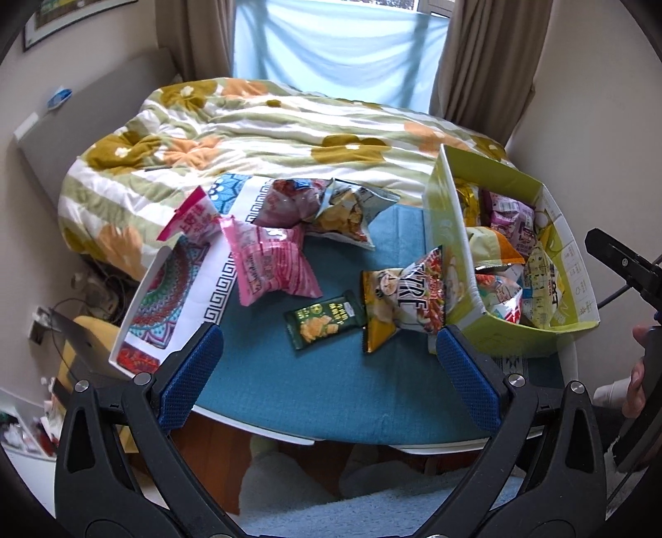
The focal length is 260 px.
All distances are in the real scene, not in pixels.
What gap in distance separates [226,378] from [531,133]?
5.146ft

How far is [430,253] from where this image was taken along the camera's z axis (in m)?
0.306

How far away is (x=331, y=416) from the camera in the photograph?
9.87 inches

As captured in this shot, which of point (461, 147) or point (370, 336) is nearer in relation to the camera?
point (370, 336)

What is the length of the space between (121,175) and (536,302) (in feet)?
3.781

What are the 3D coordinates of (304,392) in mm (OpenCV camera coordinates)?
(-30, 162, 267)

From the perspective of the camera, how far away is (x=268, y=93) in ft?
3.544

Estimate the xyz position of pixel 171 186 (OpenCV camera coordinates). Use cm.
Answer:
(-52.9, -22.8, 71.3)

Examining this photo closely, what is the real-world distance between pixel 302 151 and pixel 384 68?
892 mm

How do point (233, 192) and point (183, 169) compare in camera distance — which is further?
point (183, 169)

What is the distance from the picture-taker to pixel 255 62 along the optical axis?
118.8 cm

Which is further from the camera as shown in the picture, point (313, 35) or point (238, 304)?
point (313, 35)

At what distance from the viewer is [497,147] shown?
1.051m

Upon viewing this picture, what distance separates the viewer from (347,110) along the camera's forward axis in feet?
3.319

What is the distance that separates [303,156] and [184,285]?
2.084 feet

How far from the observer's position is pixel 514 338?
212 mm

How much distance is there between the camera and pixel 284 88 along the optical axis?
1.128m

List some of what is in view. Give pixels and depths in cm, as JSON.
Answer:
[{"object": "grey chip bag", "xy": [352, 209], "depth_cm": 33.3}, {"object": "brown-and-red bag", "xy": [408, 298], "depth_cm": 26.6}, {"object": "blue table", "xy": [331, 389], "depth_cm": 27.1}, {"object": "flowered quilt", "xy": [257, 123], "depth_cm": 91.2}, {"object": "dark green packet", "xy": [325, 325], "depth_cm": 31.2}, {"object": "yellow-green cardboard box", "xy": [448, 231], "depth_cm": 29.2}]
